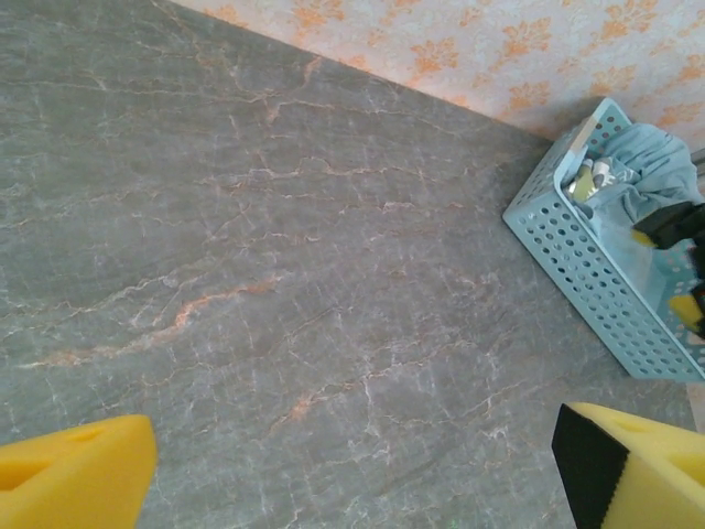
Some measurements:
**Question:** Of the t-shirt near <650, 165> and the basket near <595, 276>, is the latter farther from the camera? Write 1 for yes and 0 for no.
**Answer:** 0

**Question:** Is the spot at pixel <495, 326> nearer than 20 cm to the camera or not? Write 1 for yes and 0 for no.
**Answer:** 0

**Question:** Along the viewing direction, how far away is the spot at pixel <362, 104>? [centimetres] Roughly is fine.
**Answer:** 45

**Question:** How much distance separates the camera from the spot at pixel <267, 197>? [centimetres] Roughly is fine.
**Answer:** 37

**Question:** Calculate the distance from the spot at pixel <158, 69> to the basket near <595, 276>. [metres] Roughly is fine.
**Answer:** 0.47

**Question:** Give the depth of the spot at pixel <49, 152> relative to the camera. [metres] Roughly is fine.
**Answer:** 0.30

